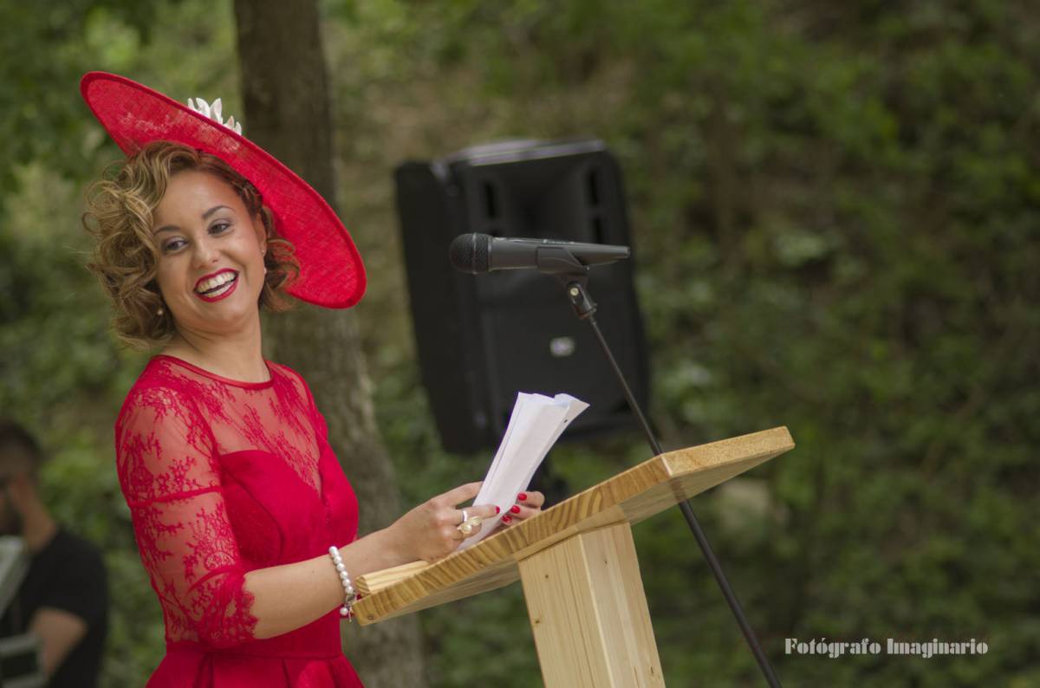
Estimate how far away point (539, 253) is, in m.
5.22
